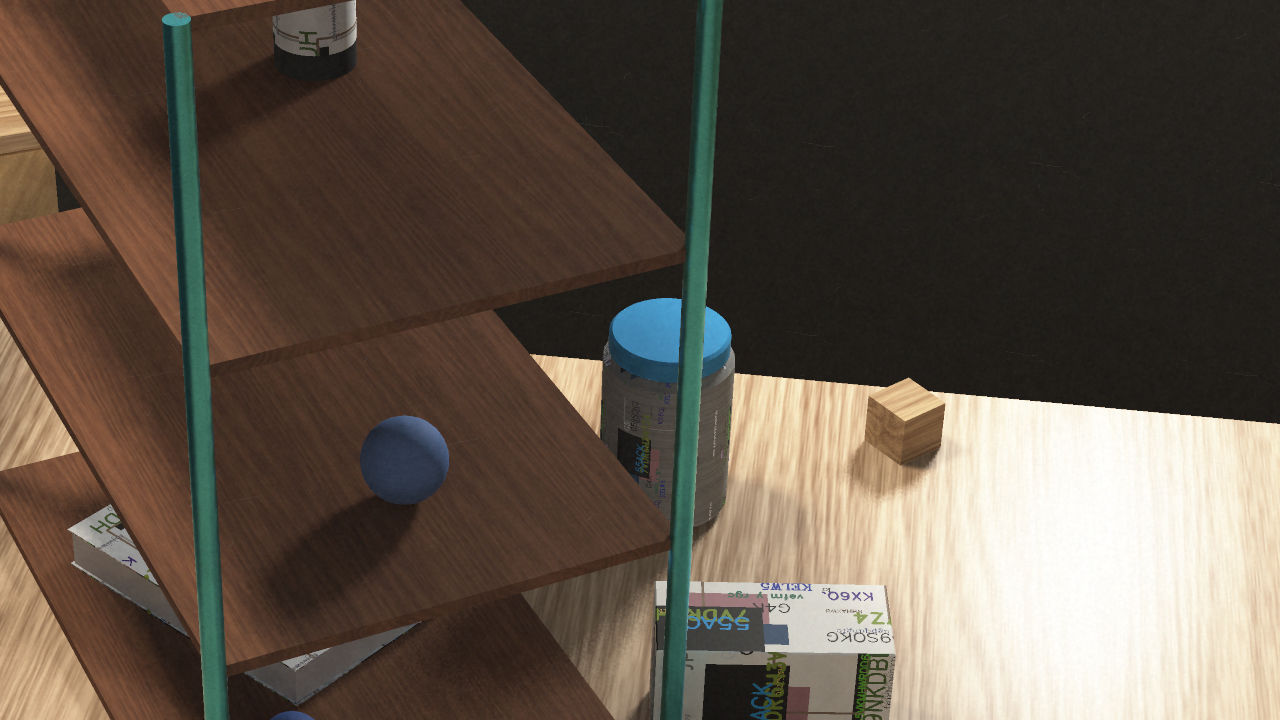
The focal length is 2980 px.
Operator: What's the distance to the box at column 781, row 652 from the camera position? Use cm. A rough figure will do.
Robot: 165 cm
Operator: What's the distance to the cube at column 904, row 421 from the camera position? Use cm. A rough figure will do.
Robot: 192 cm
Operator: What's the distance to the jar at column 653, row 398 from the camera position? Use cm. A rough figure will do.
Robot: 181 cm
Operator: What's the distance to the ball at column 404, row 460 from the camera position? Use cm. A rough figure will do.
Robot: 155 cm
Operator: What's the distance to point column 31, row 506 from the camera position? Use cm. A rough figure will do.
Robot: 186 cm
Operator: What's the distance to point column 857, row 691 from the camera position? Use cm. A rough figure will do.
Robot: 167 cm
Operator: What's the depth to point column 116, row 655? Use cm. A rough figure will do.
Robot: 174 cm
